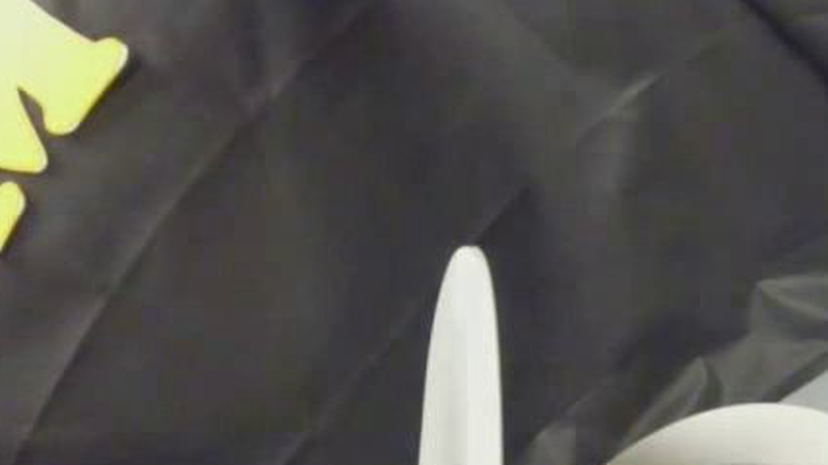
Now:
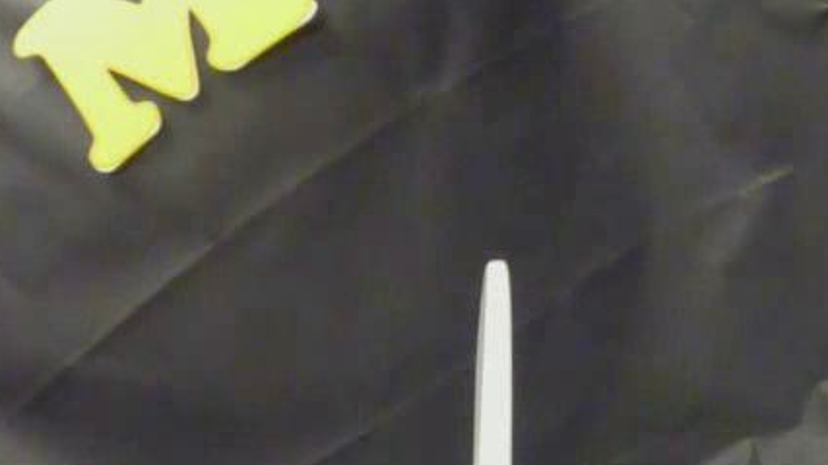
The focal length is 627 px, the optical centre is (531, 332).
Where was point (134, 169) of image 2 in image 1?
[16, 247]
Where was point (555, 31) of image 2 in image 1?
[375, 5]
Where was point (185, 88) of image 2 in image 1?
[35, 160]
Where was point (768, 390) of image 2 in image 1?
[705, 306]
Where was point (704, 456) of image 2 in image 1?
[661, 384]
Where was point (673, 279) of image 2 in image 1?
[565, 217]
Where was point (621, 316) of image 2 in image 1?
[523, 266]
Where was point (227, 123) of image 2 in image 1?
[83, 181]
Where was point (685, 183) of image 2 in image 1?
[545, 118]
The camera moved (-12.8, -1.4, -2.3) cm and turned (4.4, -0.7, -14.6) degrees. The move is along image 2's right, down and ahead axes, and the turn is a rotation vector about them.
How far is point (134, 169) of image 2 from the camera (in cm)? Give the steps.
Match in image 1: (16, 247)
Lens distortion: too large to triangulate
Estimated depth ≈ 71.8 cm
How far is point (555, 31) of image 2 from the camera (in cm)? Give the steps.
Match in image 1: (375, 5)
Lens distortion: too large to triangulate
Estimated depth ≈ 81.0 cm
